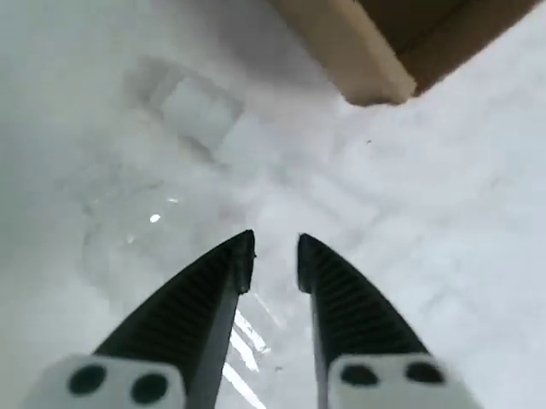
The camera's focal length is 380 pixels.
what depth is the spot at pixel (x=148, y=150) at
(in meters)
Approx. 0.14m
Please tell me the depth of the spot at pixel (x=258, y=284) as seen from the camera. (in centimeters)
Approx. 16cm
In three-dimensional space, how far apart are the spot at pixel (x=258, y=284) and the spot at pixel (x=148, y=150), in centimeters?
Approx. 7cm
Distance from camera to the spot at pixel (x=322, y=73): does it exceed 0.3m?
Nope
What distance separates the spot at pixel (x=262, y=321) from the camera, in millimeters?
Approx. 161mm
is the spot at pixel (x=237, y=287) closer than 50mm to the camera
Nope
